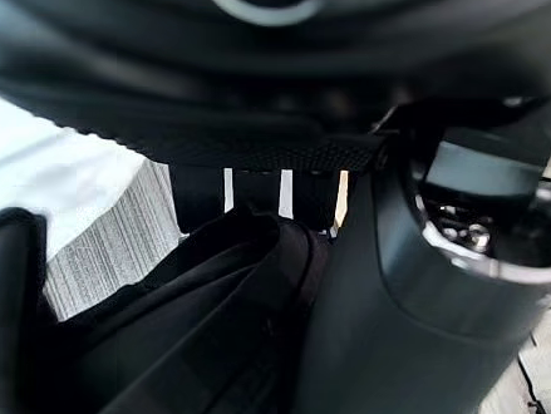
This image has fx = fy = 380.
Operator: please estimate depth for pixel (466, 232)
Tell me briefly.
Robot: Around 6.1 cm.
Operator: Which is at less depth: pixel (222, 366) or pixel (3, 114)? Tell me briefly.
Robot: It's pixel (222, 366).
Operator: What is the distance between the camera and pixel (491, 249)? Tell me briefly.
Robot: Around 6.0 cm.
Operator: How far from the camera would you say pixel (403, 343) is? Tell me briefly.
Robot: About 6.3 cm from the camera.
